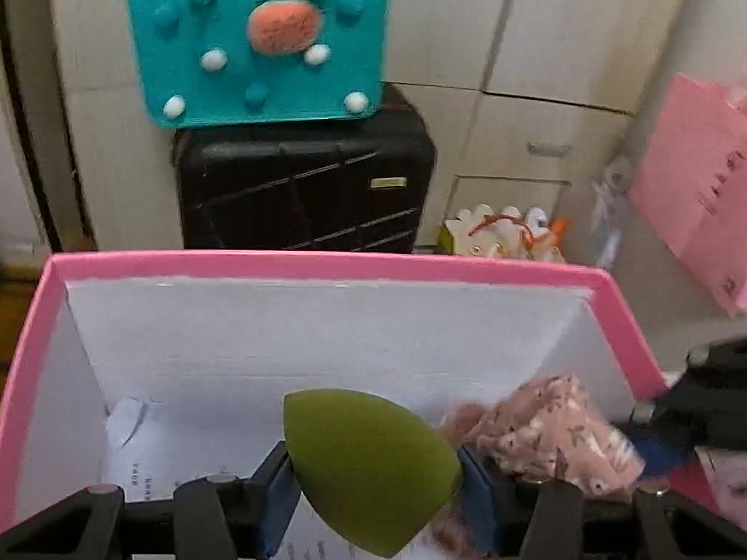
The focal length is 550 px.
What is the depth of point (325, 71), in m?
0.61
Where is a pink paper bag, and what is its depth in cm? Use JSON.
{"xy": [724, 174], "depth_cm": 66.4}
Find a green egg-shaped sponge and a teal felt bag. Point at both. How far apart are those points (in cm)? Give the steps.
Green egg-shaped sponge: at (372, 467), depth ≈ 13.5 cm
Teal felt bag: at (242, 36), depth ≈ 54.8 cm
Offset in the image plane ≈ 39.8 cm
Depth offset = 54.8 − 13.5 = 41.3 cm
Total distance = √(offset in the image plane² + depth offset²) = √(39.8² + 41.3²) = 57.4 cm
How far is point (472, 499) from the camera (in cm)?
12.7
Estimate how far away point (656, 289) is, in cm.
93.2
